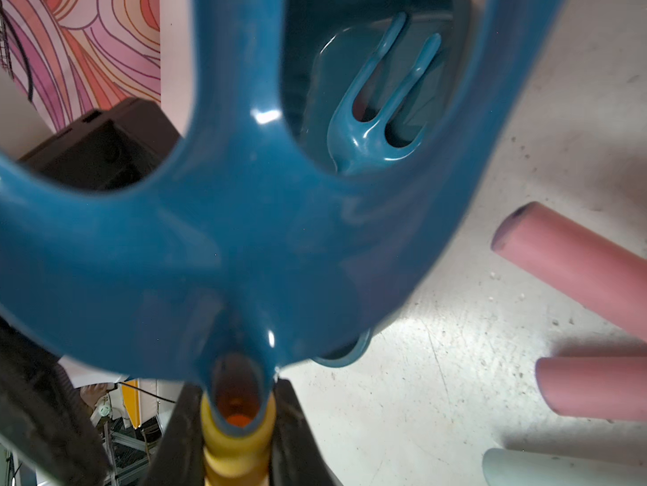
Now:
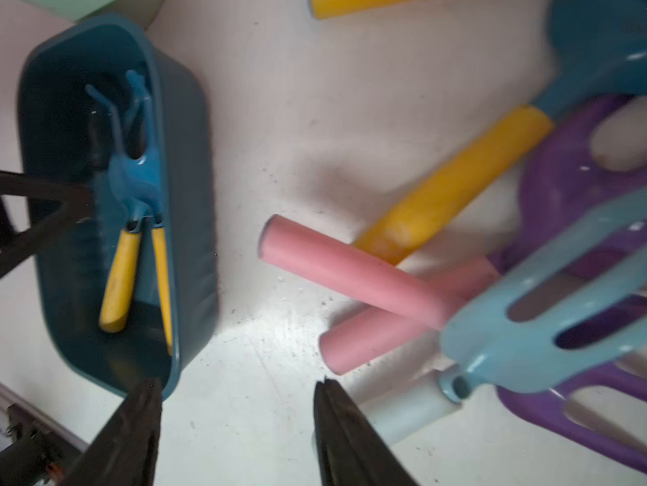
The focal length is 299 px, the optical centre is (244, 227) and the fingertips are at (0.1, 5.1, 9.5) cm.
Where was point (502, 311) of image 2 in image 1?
out of view
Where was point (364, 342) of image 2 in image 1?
[628, 396]
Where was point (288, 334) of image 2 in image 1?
[483, 338]
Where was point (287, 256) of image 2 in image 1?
[545, 259]
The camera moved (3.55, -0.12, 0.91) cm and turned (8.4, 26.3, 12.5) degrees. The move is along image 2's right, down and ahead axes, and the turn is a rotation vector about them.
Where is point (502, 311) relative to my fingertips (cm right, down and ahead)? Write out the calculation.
Same point in image 1: out of view, so can't triangulate
Depth: about 11.8 cm
Right of the camera: about 10.2 cm
Down from the camera: about 3.1 cm
Offset = (right, down, depth) - fingertips = (10.2, 3.1, 11.8) - (0.1, 5.1, 9.5) = (10.1, -2.0, 2.3) cm
Would closing now pinch that exact spot? no
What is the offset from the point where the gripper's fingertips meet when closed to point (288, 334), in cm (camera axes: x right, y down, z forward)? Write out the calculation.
Same point in image 1: (483, 338)
Lens distortion: small
Corrected for the turn = (483, 338) rotated by (-8.4, -26.3, -12.5) degrees = (334, 327)
Disparity in x = 334 - 288 = 46 px
Pixels from centre = 334 - 244 = 90 px
Depth = (focal length * move right - pixels from centre * move ahead) / disparity = (299 * 3.55 - 90 * 0.91) / 46 = (1061.45 - 81.9) / 46 = 979.55 / 46 = 21.3 cm
Right of the camera: about 3.1 cm
Down from the camera: about 7.1 cm
Offset = (right, down, depth) - fingertips = (3.1, 7.1, 21.3) - (0.1, 5.1, 9.5) = (3.0, 2.0, 11.8) cm
Would closing now pinch that exact spot? no
